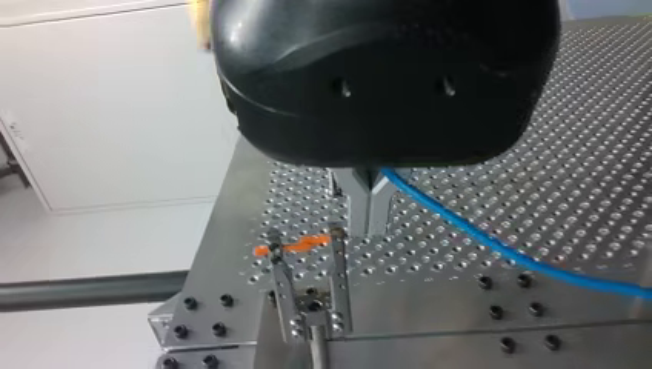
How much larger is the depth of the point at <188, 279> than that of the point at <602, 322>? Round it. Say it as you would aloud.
three inches
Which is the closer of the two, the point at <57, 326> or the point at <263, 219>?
the point at <263, 219>
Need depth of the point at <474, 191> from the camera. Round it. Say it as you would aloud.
nineteen inches
